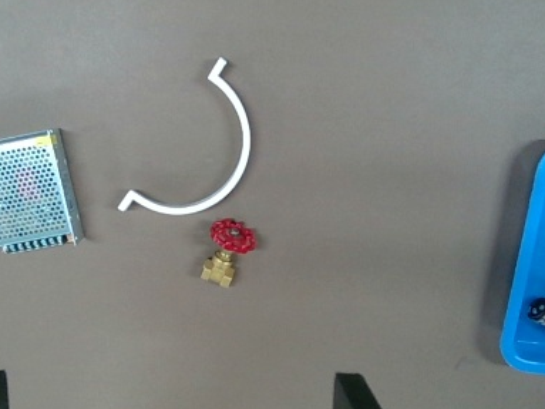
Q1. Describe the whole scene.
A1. Several objects are spread out on a plain grey-brown surface. A curved white piece lies above a brass valve with a red handwheel, with a perforated metal box at the left edge and a blue tray holding a small dark item at the right edge. Dark gripper parts show along the bottom of the view.

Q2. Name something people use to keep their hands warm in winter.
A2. People often wear gloves to keep their hands warm in winter.

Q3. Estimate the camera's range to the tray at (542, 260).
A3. 25.9 inches

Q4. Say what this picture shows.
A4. A brass valve with a red handwheel, a curved white piece, a perforated metal box and part of a blue tray sit on a grey-brown surface.

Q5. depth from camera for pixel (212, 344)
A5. 25.9 inches

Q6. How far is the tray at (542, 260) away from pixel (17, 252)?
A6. 23.7 inches

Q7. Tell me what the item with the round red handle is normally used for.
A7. Controlling the flow of fluid.

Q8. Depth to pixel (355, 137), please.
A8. 24.4 inches

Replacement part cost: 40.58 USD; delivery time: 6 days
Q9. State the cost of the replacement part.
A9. The replacement part costs 40.58 USD.

